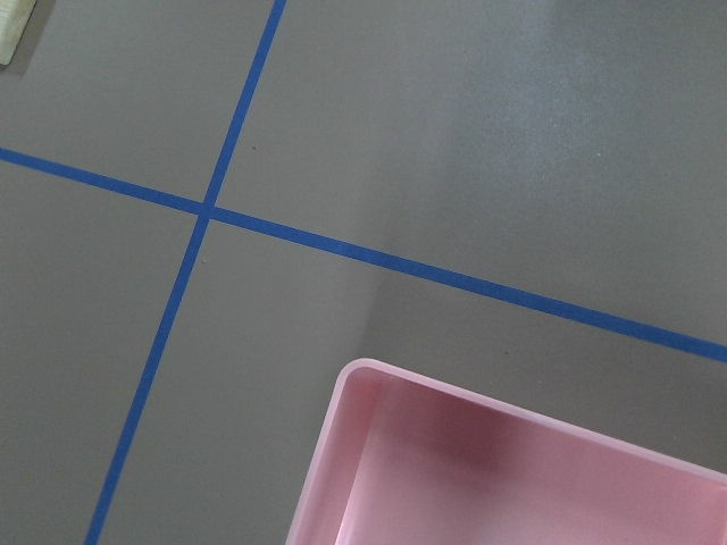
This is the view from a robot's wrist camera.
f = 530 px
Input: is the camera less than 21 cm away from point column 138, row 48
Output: no
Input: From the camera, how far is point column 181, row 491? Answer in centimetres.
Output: approx. 37.9 cm
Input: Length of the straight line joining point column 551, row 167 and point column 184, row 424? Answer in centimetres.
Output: approx. 32.1 cm
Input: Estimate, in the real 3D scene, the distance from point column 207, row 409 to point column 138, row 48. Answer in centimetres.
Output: approx. 30.4 cm
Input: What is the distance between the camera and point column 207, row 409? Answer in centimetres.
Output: approx. 38.4 cm
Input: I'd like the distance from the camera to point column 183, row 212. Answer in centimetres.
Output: approx. 41.1 cm
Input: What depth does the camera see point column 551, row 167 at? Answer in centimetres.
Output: approx. 36.3 cm
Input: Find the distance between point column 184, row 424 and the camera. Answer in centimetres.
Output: approx. 38.6 cm
